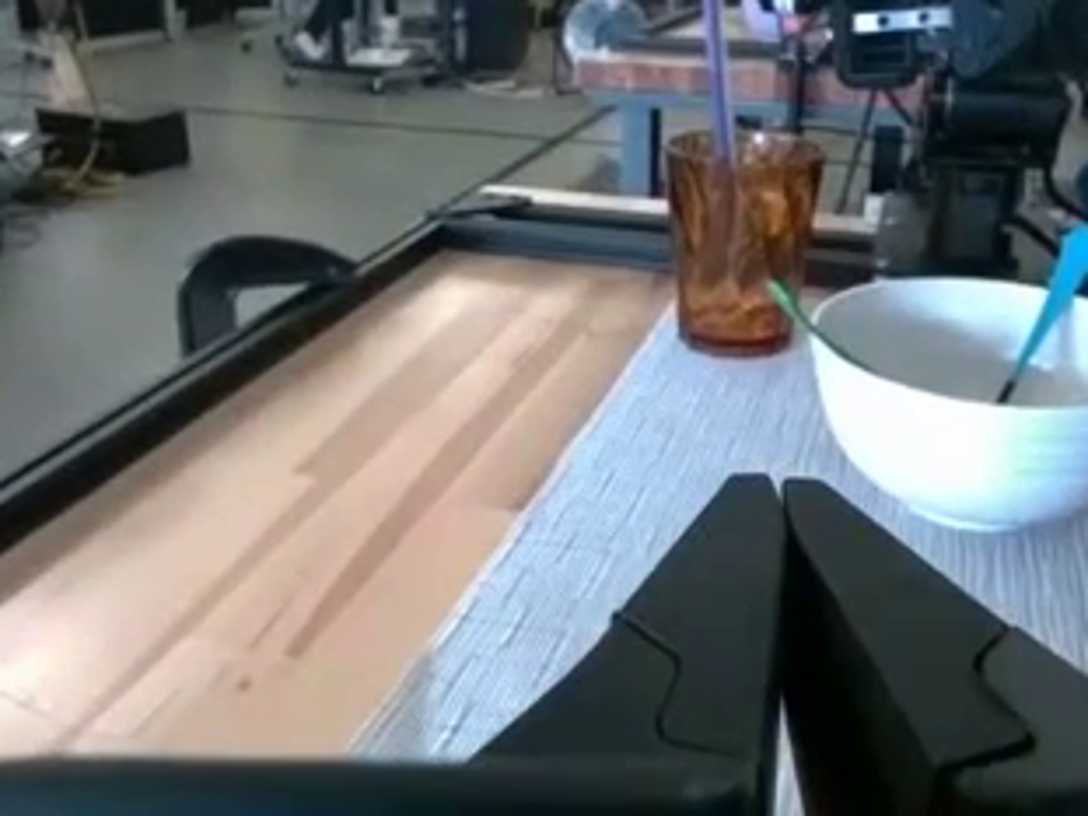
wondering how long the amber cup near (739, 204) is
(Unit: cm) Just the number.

12.7

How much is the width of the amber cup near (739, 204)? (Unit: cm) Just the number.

7.9

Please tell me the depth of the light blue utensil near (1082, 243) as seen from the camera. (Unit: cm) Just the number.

54.6

